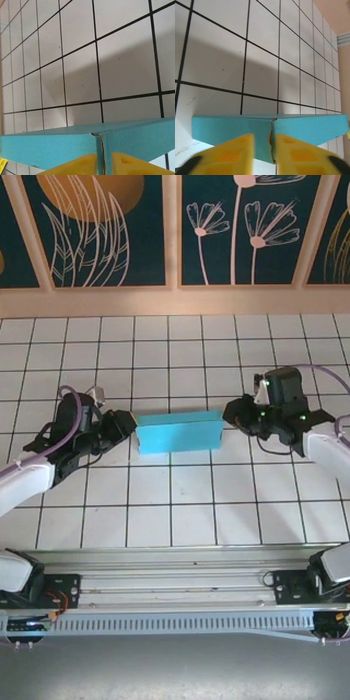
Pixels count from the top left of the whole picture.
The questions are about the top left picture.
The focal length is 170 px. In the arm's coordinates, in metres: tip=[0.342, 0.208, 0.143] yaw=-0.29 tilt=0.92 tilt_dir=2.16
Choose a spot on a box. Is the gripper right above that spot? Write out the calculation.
Box: at (47, 147)
Where the gripper would land: (142, 150)
Gap right in the image: about -0.059 m
Gap up in the image: about 0.000 m
Image right, in the arm's axes = (cos(yaw), sin(yaw)) = (cos(-0.29), sin(-0.29)) = (0.958, -0.286)
Image up, in the arm's axes = (-sin(yaw), cos(yaw)) = (0.286, 0.958)
Move = gap right * image right + gap up * image up = -0.059 * (0.958, -0.286) + 0.000 * (0.286, 0.958) = (-0.057, 0.017) m
Target = tip + move = (0.342, 0.208) + (-0.057, 0.017) = (0.285, 0.225) m
Distance to move = sqrt((-0.057)^2 + 0.017^2) = 0.059 m
Lined up (within 0.02 m)? 0.059 >= 0.02, so no
